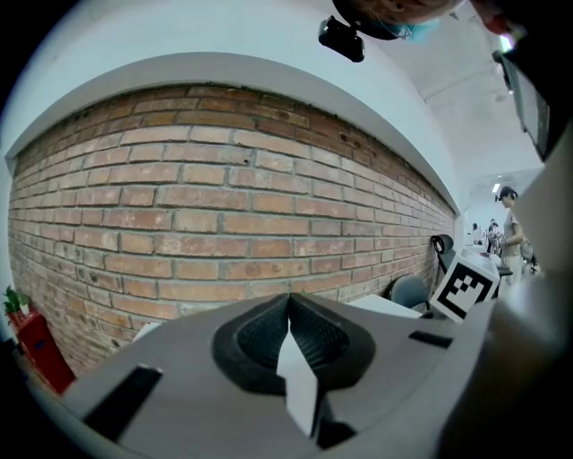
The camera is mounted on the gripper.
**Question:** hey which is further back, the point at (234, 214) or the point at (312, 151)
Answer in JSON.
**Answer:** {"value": "point at (312, 151)"}

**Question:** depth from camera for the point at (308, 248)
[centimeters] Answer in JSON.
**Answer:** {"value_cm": 38.3}

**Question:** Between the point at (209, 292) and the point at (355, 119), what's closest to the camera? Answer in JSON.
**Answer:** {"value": "point at (209, 292)"}

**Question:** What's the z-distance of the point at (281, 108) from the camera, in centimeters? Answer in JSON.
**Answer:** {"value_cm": 35.1}

